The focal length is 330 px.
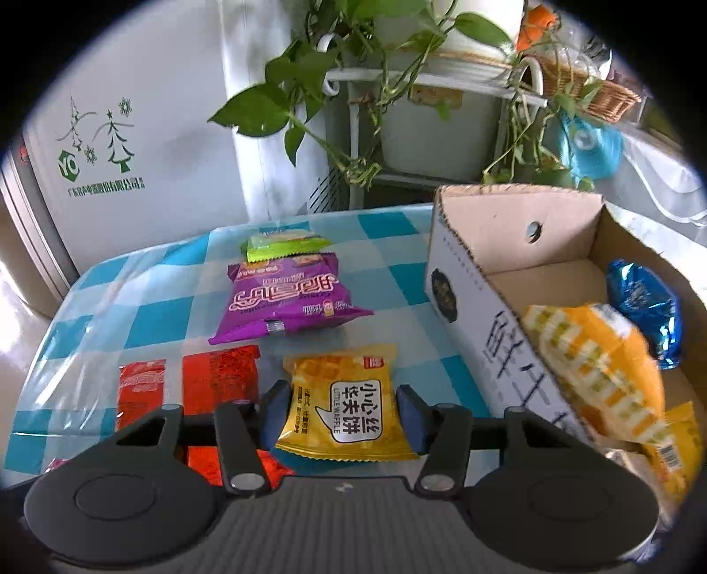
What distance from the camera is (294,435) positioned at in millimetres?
124

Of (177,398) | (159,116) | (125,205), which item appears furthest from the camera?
(125,205)

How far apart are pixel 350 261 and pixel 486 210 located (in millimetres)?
131

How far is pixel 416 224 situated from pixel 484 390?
0.225 metres

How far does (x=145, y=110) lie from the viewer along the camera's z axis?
0.272 meters

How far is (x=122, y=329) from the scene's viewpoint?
0.751 ft

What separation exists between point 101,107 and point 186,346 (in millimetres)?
342

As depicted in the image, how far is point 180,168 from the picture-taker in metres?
0.322

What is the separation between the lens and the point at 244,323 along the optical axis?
0.604 feet

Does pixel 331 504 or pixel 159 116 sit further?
pixel 159 116

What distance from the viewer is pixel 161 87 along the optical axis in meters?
0.251

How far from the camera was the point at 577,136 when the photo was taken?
28.9cm

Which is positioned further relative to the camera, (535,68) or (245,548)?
(535,68)

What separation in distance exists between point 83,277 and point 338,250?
1.025 ft

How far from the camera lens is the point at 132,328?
0.231 meters

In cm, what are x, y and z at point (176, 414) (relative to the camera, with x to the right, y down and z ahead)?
(-4.6, 3.1, 7.8)

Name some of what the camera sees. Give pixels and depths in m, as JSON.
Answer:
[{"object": "yellow packet", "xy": [343, 409], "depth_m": 0.130}, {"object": "box", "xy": [491, 305], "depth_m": 0.154}]

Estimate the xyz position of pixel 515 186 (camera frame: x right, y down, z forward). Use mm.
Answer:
(126, -85, 206)
